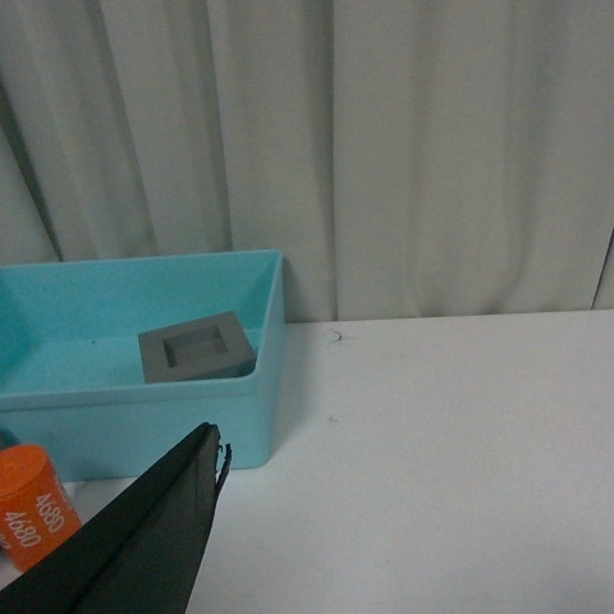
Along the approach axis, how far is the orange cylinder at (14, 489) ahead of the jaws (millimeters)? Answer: Around 142 millimeters to go.
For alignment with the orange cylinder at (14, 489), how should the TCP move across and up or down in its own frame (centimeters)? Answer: It's 22.7 centimeters to the left and 18.4 centimeters down in the gripper's frame.
